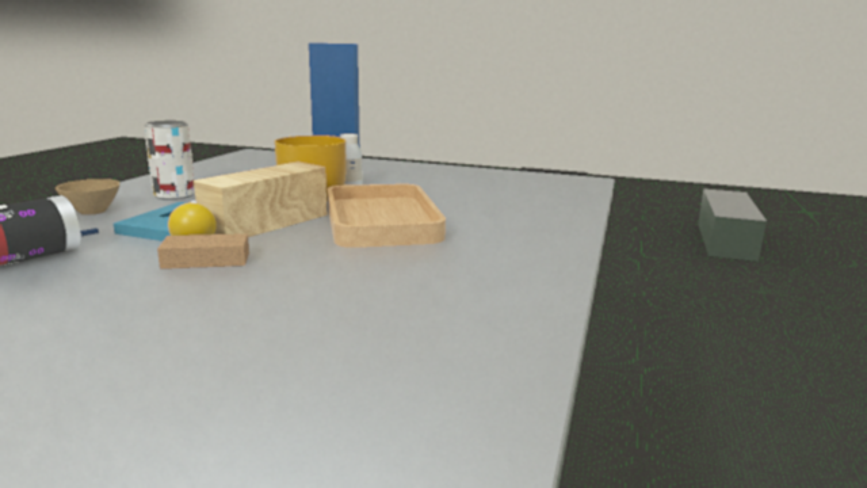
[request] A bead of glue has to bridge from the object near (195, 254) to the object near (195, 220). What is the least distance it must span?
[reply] 0.006 metres
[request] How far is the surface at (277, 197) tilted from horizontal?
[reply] 90°
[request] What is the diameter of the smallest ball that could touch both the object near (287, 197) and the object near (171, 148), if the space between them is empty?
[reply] 0.188 metres
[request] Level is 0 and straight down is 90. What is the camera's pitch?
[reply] 18°
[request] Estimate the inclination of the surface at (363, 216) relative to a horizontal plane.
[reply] 0°
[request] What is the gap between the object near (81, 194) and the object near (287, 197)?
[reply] 0.180 metres
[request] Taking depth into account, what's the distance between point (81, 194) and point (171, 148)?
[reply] 0.155 metres
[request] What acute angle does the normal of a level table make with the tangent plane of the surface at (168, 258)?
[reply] 0°
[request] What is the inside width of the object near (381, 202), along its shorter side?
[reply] 0.137 metres
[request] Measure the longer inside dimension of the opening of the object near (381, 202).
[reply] 0.222 metres
